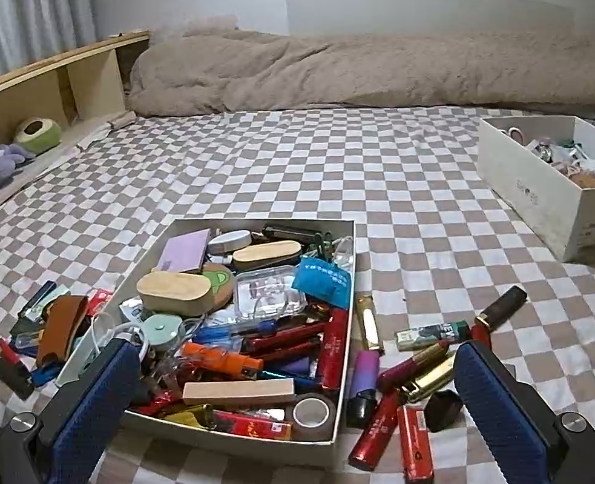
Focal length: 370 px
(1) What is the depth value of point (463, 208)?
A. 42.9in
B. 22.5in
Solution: B
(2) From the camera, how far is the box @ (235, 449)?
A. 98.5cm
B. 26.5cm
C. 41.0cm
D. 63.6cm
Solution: B
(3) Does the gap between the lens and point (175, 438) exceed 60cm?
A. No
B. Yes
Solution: A
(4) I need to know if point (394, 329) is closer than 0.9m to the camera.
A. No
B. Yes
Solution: B
